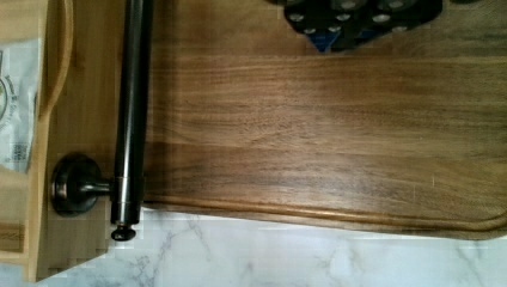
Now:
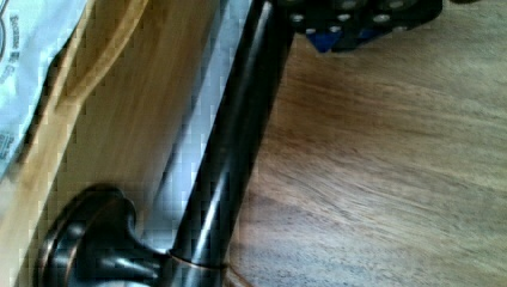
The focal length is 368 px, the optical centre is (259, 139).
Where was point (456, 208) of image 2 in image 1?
[245, 119]
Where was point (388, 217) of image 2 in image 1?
[211, 134]
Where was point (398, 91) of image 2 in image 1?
[204, 60]
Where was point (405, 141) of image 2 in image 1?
[212, 89]
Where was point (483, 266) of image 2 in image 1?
[264, 147]
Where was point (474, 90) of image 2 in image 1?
[244, 48]
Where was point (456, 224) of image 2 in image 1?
[246, 128]
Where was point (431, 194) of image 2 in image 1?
[231, 115]
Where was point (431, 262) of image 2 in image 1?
[237, 152]
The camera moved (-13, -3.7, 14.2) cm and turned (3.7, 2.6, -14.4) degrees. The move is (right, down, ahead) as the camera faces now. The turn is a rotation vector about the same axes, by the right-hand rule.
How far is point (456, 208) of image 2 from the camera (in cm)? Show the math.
Same point in image 1: (245, 119)
Lens distortion: small
With the camera's turn undone = (245, 119) rotated by (-3.7, -2.6, 14.4) degrees = (231, 138)
Disparity in x = 231 - 456 = -225 px
Pixels from centre = 231 - 259 = -28 px
Depth = (focal length * move right - pixels from centre * move ahead) / disparity = (368 * (-13) - (-28) * 14.2) / (-225) = (-4784 - (-397.6)) / (-225) = -4386.4 / (-225) = 19.5 cm
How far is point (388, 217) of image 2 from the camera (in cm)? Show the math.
Same point in image 1: (211, 134)
Lens distortion: small
With the camera's turn undone = (211, 134) rotated by (-3.7, -2.6, 14.4) degrees = (194, 144)
Disparity in x = 194 - 388 = -194 px
Pixels from centre = 194 - 259 = -65 px
Depth = (focal length * move right - pixels from centre * move ahead) / disparity = (368 * (-13) - (-65) * 14.2) / (-194) = (-4784 - (-923)) / (-194) = -3861 / (-194) = 19.9 cm
